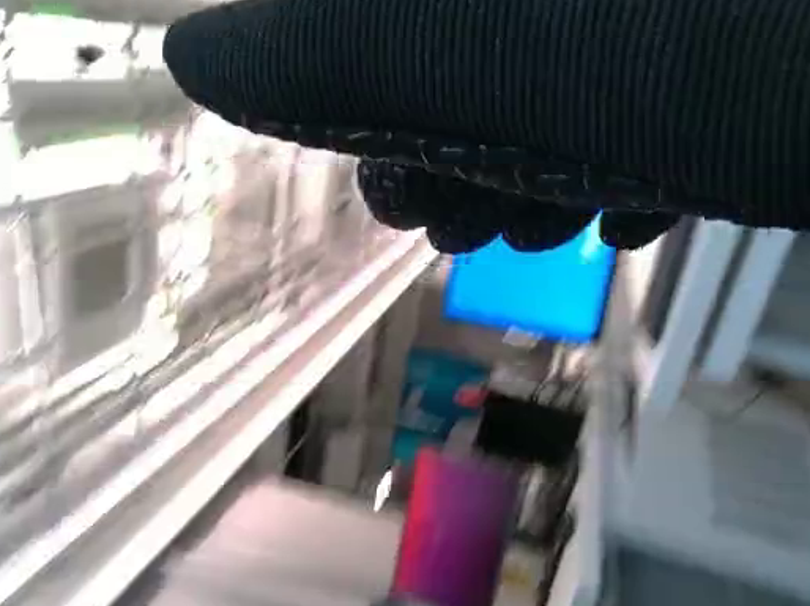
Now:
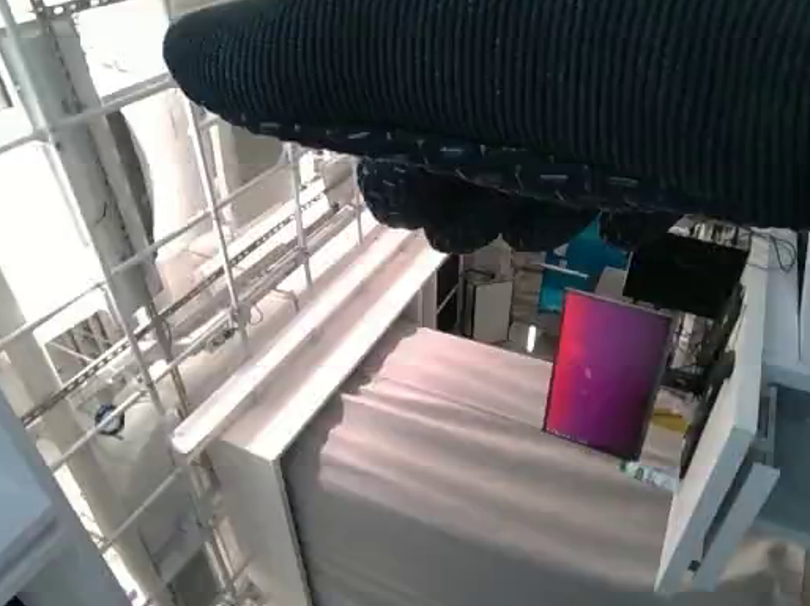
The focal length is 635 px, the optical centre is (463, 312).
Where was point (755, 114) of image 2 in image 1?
on the gripper
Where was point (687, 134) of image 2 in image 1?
on the gripper
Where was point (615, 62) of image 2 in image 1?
on the gripper
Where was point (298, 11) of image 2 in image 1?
on the gripper
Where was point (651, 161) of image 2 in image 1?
on the gripper
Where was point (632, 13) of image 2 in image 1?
on the gripper
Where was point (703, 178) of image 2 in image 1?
on the gripper
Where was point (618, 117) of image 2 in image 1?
on the gripper
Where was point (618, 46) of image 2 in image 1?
on the gripper
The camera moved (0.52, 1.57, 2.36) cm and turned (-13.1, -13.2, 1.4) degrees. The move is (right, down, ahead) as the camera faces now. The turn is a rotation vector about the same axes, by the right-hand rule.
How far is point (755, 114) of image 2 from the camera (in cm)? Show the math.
In image 1: it moves with the camera, so can't triangulate
Depth by eye ≈ 6.2 cm
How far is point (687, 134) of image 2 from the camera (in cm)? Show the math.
In image 1: it moves with the camera, so can't triangulate
Depth by eye ≈ 6.5 cm
